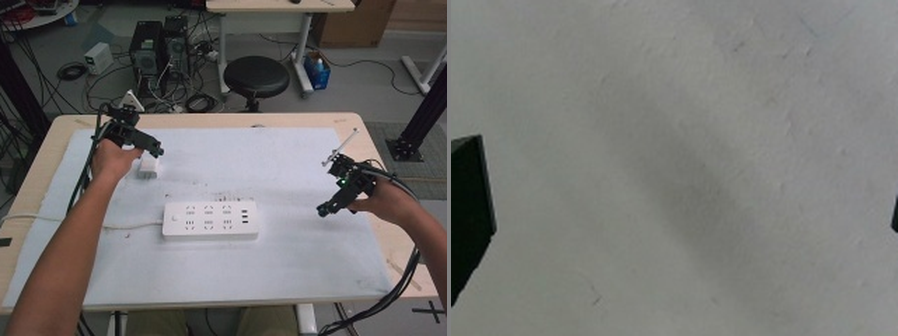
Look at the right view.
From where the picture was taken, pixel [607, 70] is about 18.8 centimetres away.
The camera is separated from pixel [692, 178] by 19.3 centimetres.
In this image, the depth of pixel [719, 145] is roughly 19.2 centimetres.
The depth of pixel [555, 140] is 19.0 centimetres.
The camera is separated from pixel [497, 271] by 19.4 centimetres.
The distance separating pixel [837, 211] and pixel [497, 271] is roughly 15.5 centimetres.
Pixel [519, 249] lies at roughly 19.4 centimetres from the camera.
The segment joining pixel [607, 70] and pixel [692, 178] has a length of 6.1 centimetres.
